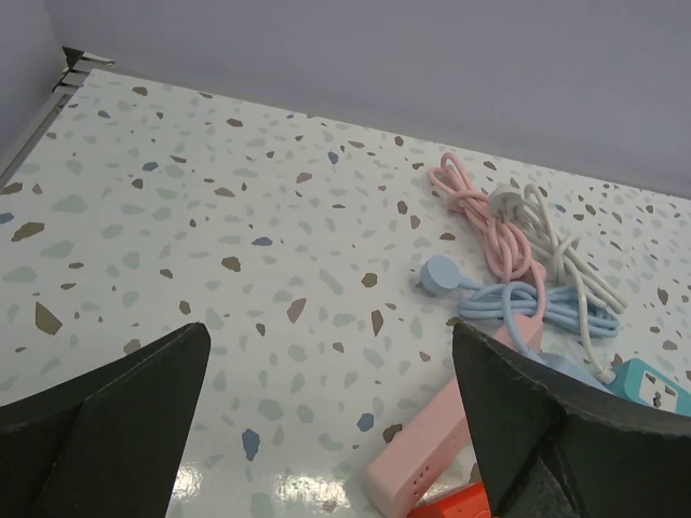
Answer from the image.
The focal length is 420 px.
Q: With respect to the gripper, is the teal power strip located on the left or on the right?
A: right
Q: How far off is the teal power strip from whoever took this picture?
A: 37.6 cm
